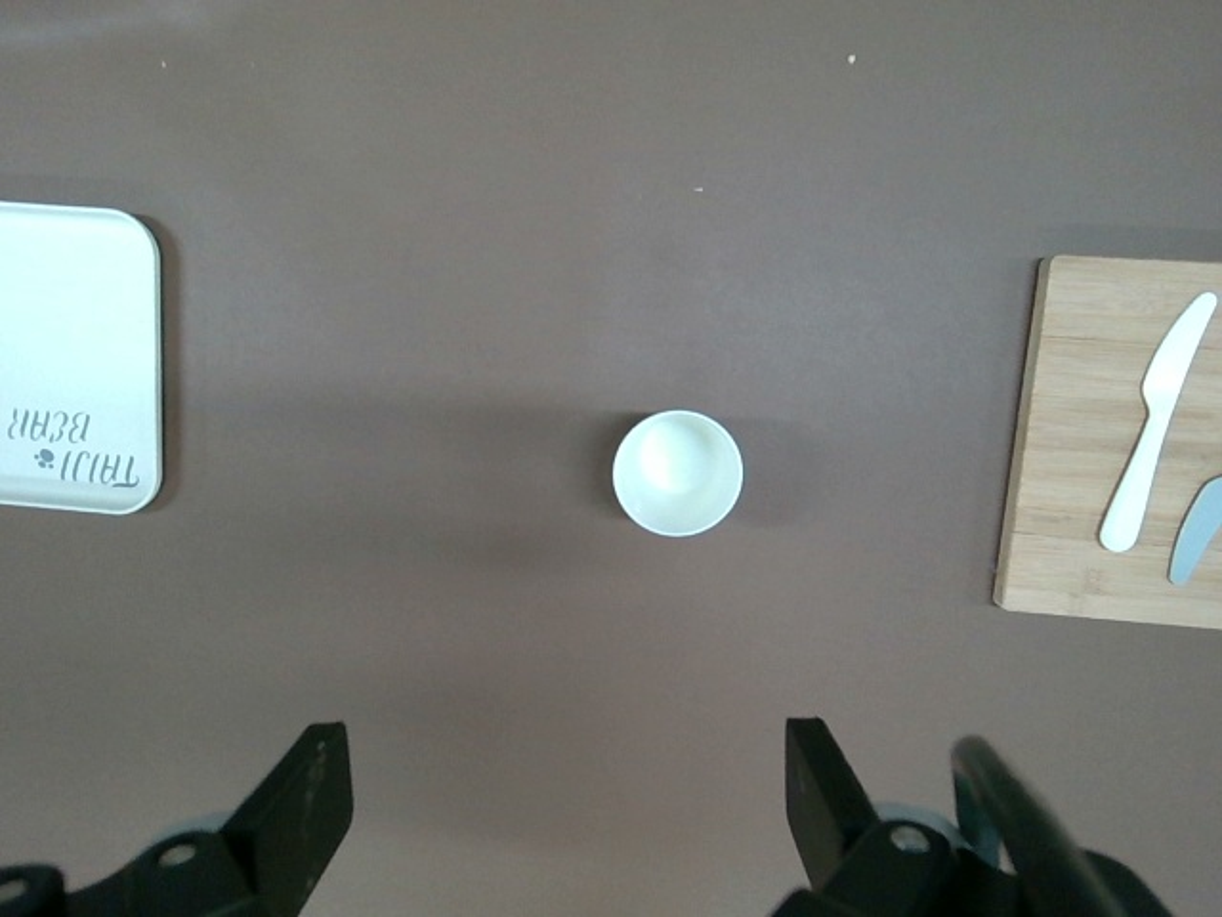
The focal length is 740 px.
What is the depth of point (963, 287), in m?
0.488
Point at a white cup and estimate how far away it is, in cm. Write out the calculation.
Position in the image: (676, 472)
Edges: (677, 411), (677, 535)
Apparent span = 535 - 411 = 124 px
Actual span ≈ 7.9 cm
Depth = focal length · actual span / apparent span = 740 · 7.9 / 124 = 47.1 cm
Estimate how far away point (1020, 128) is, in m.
0.472
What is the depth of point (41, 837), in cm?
60.1
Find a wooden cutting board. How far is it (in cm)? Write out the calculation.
Position in the image: (1104, 310)
Edges: (1107, 618), (1126, 261)
Apparent span = √((1126 - 1107)² + (618 - 261)²) = 358 px
Actual span ≈ 23.5 cm
Depth = focal length · actual span / apparent span = 740 · 23.5 / 358 = 48.6 cm
